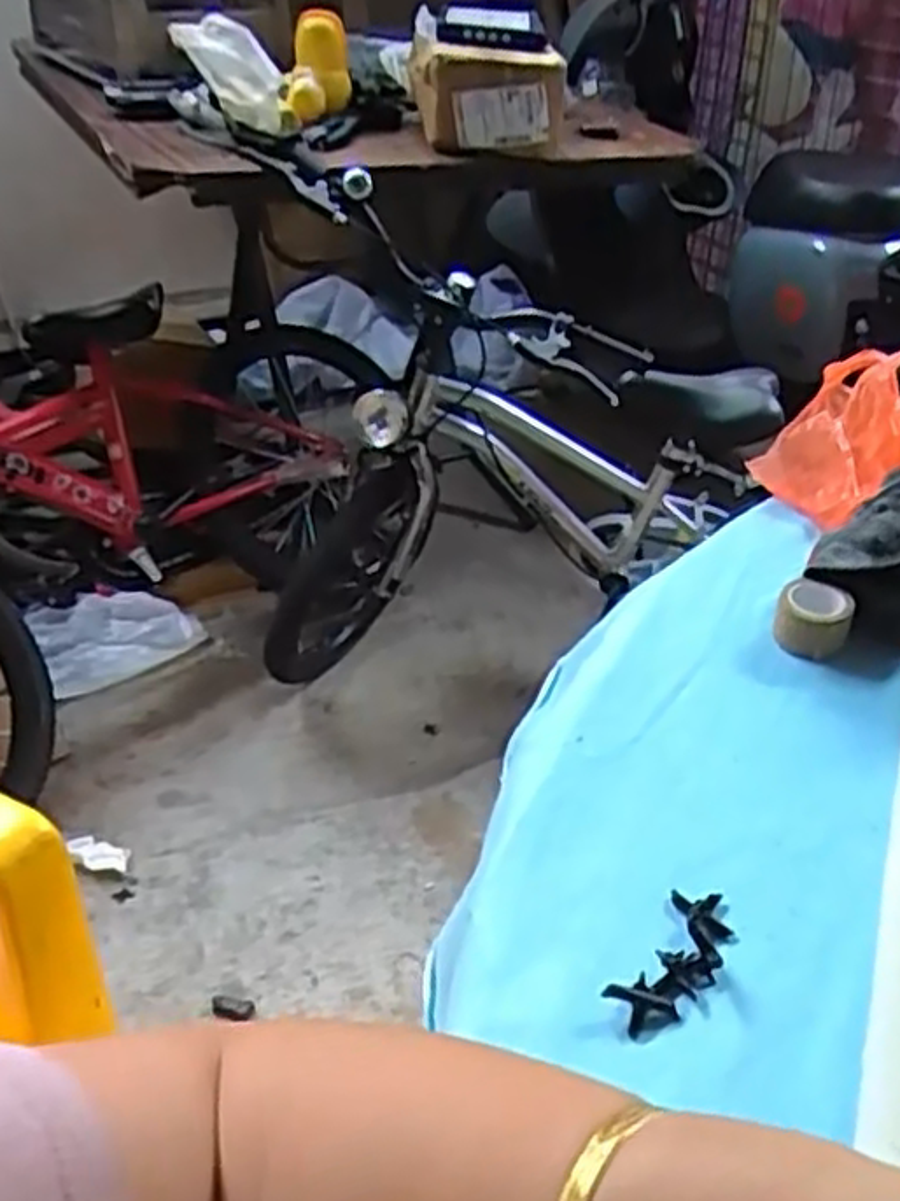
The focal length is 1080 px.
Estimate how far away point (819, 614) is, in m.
0.538
